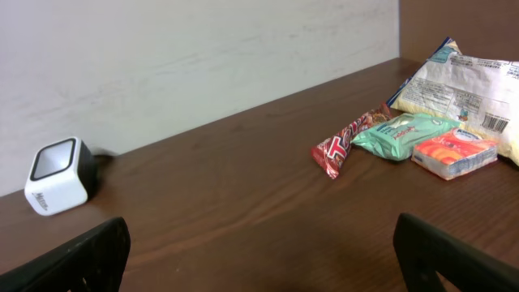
[request] Left or right of the gripper: the printed barcode near 495,124?
[reply] Pretty sure it's right.
[request] Which way to the packet near 452,153 from the tool tip, left or right?
[reply] Should be right.
[request] Approach-axis distance from fingertips to the printed barcode near 495,124, please. Roughly is fine.
[reply] It's 0.21 m.
